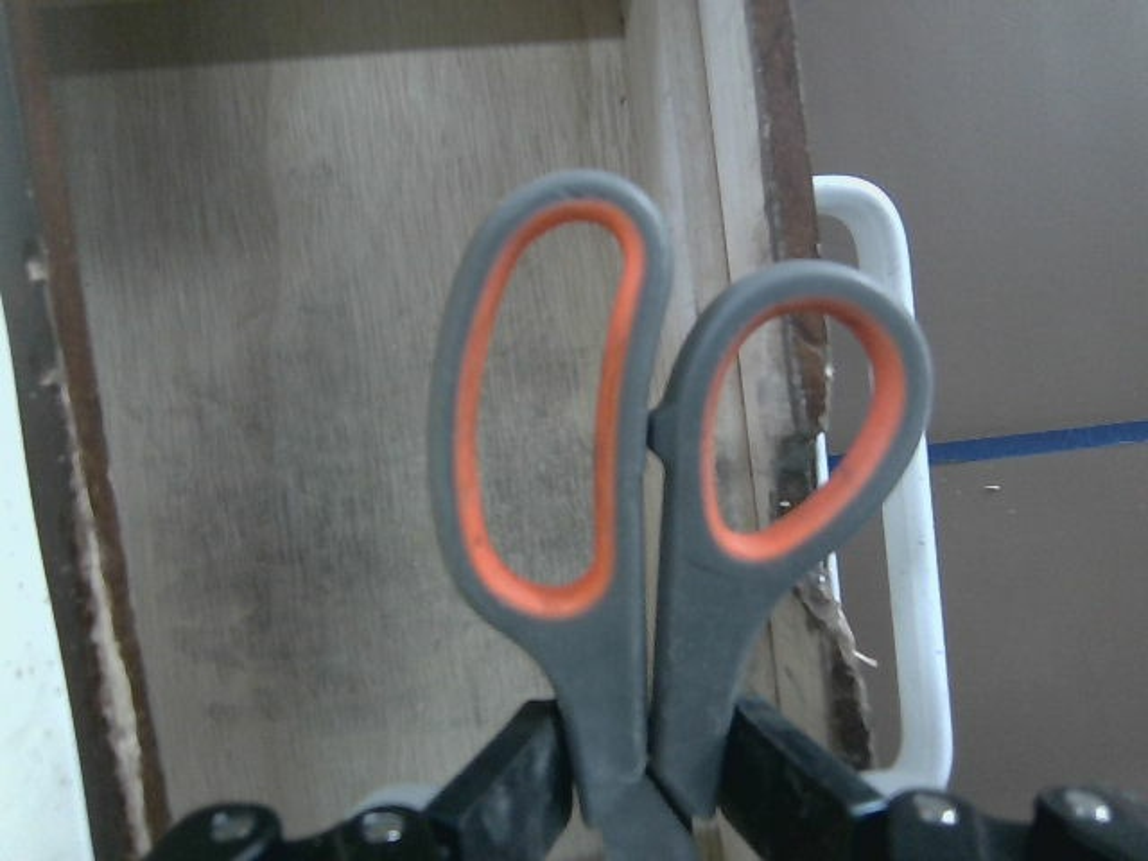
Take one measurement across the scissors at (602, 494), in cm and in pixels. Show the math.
Physical size ≈ 6.5 cm
Edges: (431, 403), (784, 591)
Size in the image = √((784 - 431)² + (591 - 403)²) = 400 px
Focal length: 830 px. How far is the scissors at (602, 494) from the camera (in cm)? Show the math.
Depth = focal length · physical size / size in the image = 830 · 6.5 / 400 = 13.5 cm
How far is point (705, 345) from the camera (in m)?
0.131
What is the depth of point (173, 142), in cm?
22.0
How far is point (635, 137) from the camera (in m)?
0.233
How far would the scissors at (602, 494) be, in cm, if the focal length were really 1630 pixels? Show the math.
Depth = focal length · physical size / size in the image = 1630 · 6.5 / 400 = 26.5 cm
